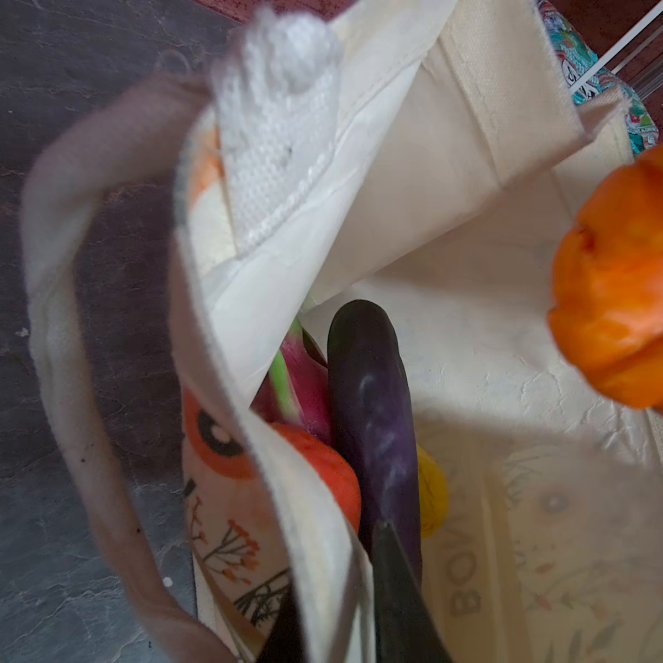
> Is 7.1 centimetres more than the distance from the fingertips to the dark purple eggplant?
no
